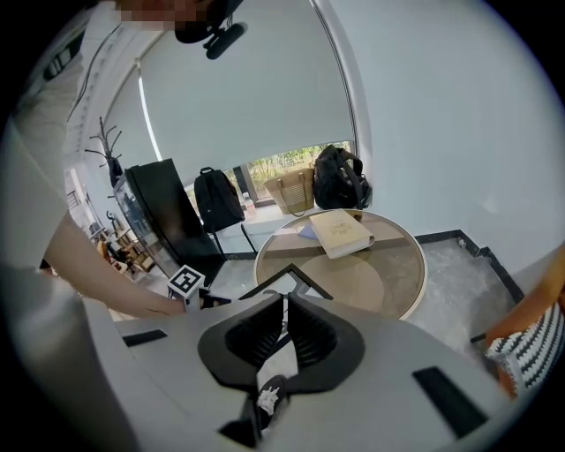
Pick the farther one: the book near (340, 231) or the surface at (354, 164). It would be the surface at (354, 164).
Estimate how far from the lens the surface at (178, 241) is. Estimated at 89.2 centimeters.
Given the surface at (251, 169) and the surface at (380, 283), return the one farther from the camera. Probably the surface at (251, 169).
